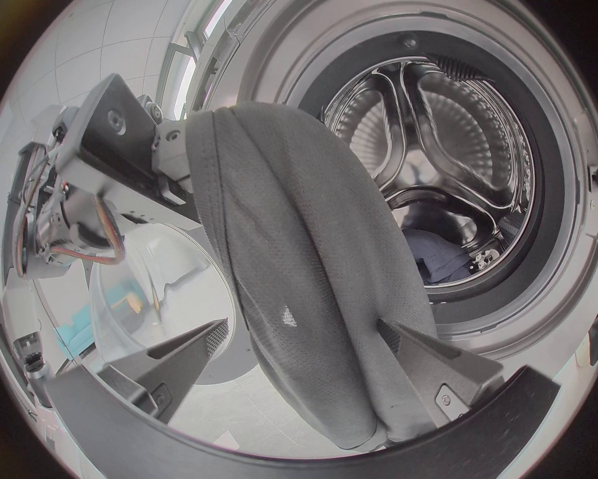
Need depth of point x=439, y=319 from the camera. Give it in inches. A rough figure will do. It's roughly 6 in from the lens.
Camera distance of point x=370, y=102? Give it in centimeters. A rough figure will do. 30 cm or so.
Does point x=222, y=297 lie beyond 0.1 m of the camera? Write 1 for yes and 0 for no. 1
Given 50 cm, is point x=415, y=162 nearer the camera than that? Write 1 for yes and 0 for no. 1
